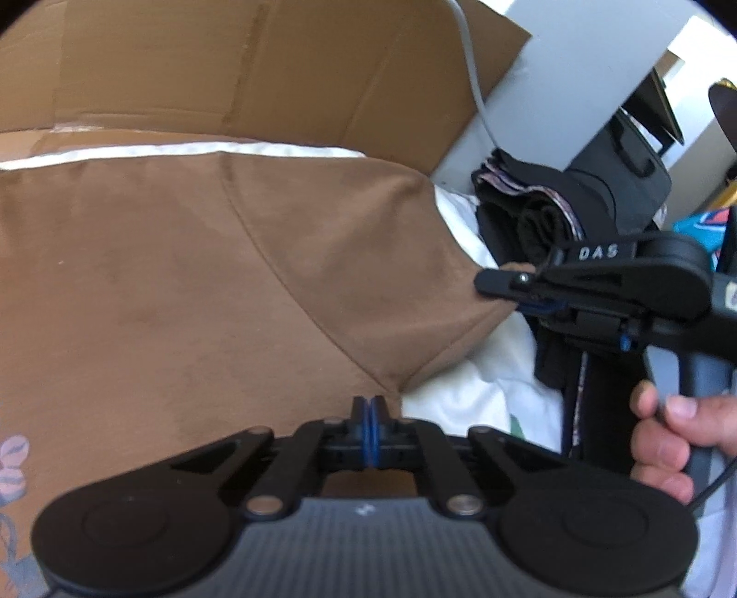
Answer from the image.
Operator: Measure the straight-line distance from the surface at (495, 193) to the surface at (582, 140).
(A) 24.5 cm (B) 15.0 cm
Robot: (A)
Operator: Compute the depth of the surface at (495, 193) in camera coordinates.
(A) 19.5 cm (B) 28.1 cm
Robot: (B)
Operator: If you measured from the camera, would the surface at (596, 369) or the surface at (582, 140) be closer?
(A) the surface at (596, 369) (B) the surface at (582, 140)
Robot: (A)
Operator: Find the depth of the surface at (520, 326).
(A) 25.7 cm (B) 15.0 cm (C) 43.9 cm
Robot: (A)
